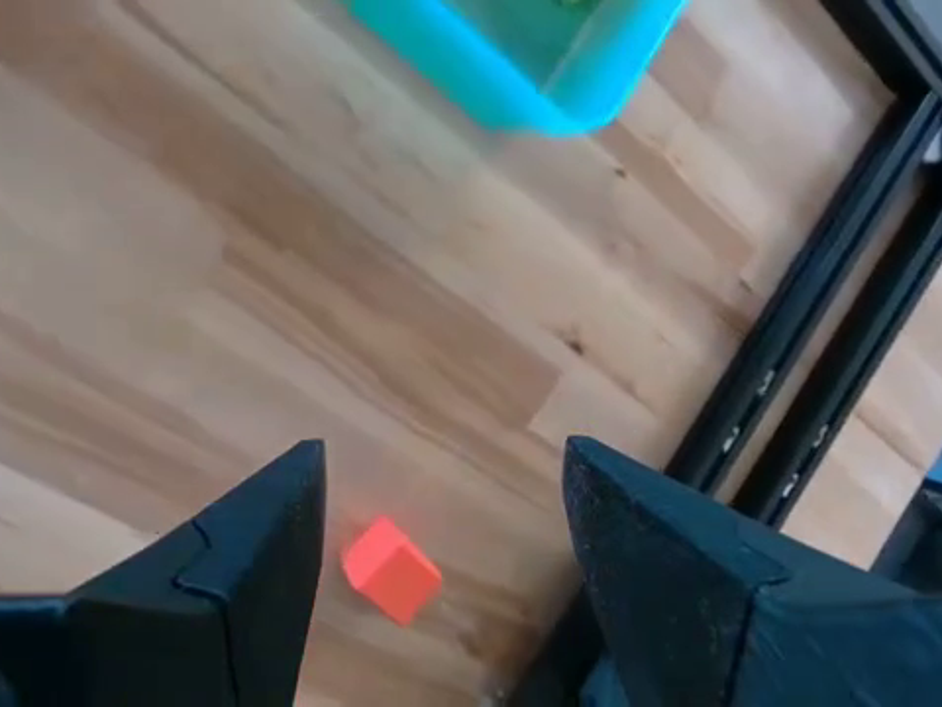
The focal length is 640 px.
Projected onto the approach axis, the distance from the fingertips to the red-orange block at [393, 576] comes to 0.13 meters.
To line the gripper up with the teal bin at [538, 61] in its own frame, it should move 0.06 meters right and 0.08 meters up.
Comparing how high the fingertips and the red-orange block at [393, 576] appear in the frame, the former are higher.
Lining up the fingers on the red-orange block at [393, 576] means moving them 0.01 meters left and 0.14 meters down.
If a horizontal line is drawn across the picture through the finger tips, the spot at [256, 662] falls below it.
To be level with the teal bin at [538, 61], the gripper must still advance 0.23 meters.
